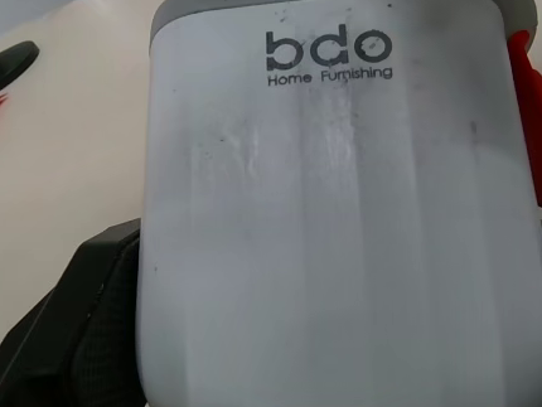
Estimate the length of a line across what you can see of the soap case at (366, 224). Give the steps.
True size ≈ 5.9 cm
Endpoints: (140, 240), (538, 212)
Apparent size = √((538 - 140)² + (240 - 212)²) = 399 px
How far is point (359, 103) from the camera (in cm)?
7.2
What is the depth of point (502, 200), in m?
0.069
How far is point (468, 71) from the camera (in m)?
0.075
